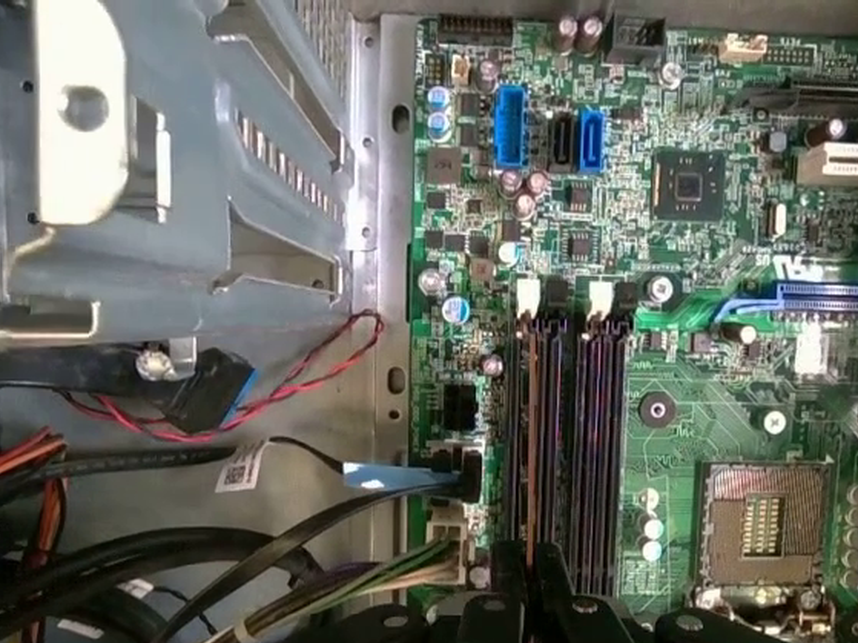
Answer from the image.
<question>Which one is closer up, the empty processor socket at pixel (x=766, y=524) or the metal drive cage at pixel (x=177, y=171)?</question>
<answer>In the depth comparison of the empty processor socket at pixel (x=766, y=524) and the metal drive cage at pixel (x=177, y=171), the closer one is the metal drive cage.</answer>
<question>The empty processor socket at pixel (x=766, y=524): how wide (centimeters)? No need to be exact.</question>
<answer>Measured across, the empty processor socket at pixel (x=766, y=524) comes to 4 cm.</answer>
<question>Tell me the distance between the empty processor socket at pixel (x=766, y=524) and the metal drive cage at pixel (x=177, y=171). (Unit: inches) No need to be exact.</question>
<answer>The distance separating the empty processor socket at pixel (x=766, y=524) and the metal drive cage at pixel (x=177, y=171) is roughly 8 in.</answer>
